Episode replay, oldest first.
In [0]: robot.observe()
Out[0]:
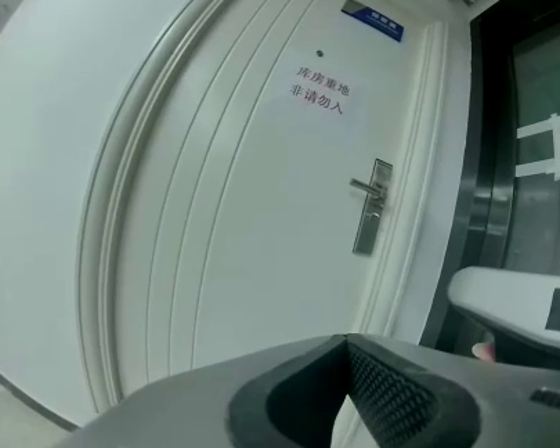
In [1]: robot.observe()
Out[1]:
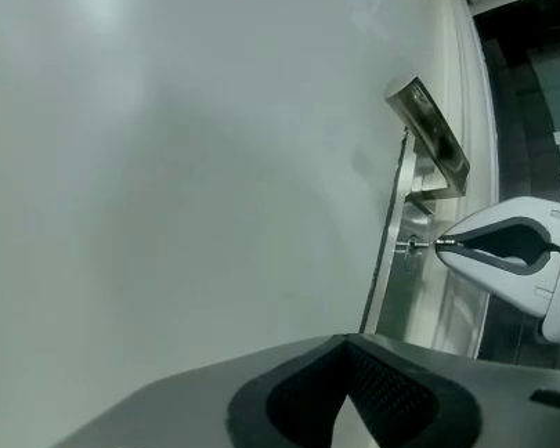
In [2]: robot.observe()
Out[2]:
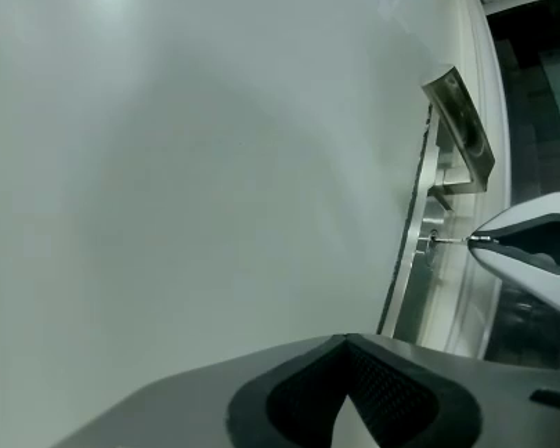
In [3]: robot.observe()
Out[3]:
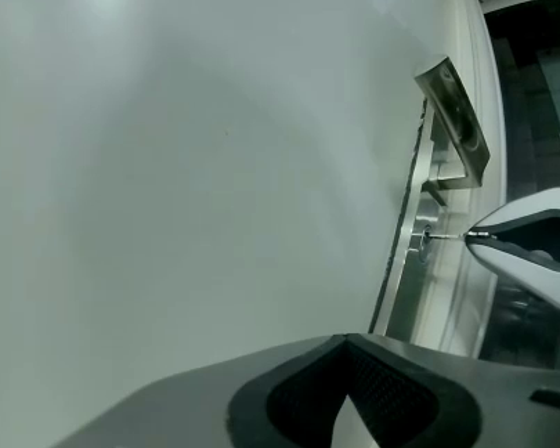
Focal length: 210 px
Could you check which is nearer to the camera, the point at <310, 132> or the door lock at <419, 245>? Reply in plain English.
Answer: In the depth comparison of the point at <310, 132> and the door lock at <419, 245>, the closer one is the point at <310, 132>.
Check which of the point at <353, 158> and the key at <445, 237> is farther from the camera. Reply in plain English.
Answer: Comparing the point at <353, 158> with the key at <445, 237>, the object at greater depth is the key at <445, 237>.
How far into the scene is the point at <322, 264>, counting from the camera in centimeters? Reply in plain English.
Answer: The estimated depth of the point at <322, 264> from the camera is 13.1 centimeters.
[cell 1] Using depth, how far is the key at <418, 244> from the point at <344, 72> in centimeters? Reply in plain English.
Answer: Taking depth into account, the key at <418, 244> and the point at <344, 72> are 18.7 centimeters apart.
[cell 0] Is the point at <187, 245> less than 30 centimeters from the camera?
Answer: no
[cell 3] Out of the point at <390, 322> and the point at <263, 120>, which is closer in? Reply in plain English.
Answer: When the point at <390, 322> and the point at <263, 120> are compared by distance to the camera, the closer is the point at <263, 120>.
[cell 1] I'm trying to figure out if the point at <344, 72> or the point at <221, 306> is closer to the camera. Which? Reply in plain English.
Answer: Out of the point at <344, 72> and the point at <221, 306>, closest to the camera is the point at <221, 306>.
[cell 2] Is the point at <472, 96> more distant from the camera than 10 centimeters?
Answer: yes
